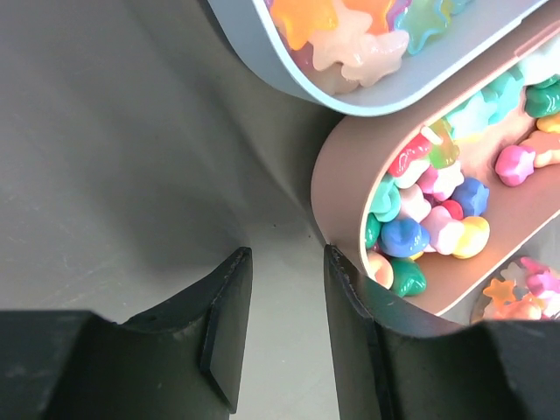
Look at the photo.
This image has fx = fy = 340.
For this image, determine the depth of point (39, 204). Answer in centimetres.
10.7 cm

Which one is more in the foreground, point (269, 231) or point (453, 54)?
Point (453, 54)

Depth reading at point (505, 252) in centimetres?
16.8 cm

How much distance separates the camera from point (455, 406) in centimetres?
3.9 cm

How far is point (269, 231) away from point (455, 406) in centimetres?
11.7 cm

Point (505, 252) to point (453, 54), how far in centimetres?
10.8 cm

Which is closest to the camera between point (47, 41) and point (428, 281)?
Point (47, 41)

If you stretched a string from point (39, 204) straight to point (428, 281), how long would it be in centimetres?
16.5 cm

